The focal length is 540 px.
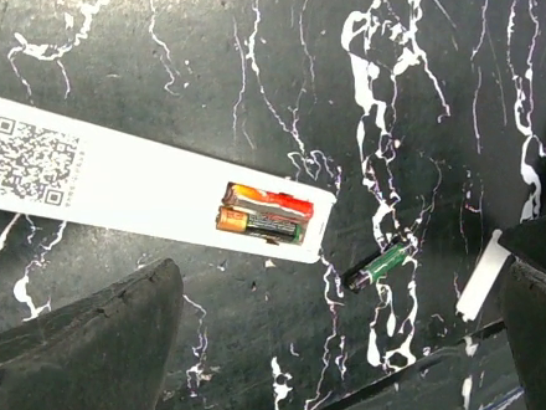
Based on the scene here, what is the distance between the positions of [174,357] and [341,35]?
174 millimetres

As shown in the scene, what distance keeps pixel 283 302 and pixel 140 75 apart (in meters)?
0.130

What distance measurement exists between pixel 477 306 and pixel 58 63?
0.295 metres

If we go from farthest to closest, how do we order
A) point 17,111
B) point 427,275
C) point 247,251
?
point 427,275, point 247,251, point 17,111

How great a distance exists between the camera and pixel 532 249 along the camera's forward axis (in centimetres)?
31.1

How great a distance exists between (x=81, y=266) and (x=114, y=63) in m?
0.081

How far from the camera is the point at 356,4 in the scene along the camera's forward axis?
0.265 m

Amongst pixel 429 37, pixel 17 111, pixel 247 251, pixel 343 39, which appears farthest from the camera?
pixel 429 37

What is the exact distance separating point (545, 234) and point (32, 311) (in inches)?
10.71

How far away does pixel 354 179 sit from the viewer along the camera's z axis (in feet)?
0.939

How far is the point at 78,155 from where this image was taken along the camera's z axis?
0.198 meters

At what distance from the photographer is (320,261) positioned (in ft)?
0.939

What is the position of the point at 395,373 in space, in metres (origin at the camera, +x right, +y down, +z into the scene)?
(0.079, 0.108, 0.336)

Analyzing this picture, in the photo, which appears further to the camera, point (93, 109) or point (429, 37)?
point (429, 37)

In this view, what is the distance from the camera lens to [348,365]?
0.311m

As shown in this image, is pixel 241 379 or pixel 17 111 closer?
pixel 17 111

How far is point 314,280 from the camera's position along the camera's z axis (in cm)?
28.7

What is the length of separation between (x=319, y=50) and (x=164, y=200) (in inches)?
4.19

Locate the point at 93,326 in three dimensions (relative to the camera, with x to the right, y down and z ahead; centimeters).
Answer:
(-3.4, 2.3, 10.8)

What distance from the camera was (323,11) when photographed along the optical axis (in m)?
0.257

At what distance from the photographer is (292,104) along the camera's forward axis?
259mm

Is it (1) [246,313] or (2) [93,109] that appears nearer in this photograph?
(2) [93,109]

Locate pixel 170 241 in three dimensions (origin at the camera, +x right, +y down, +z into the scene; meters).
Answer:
(-0.044, 0.016, 0.243)
